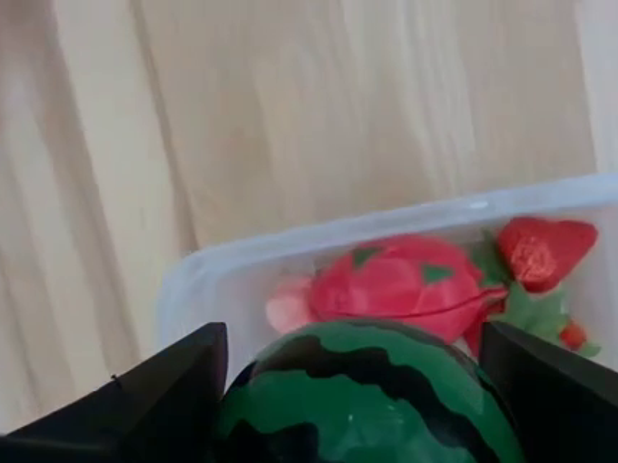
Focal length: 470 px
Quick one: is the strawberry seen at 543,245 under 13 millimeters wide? no
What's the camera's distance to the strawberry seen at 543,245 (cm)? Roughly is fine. 18 centimeters
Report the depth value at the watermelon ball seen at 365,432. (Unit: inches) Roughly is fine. 3 inches
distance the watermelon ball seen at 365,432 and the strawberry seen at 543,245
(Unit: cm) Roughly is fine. 14 centimeters
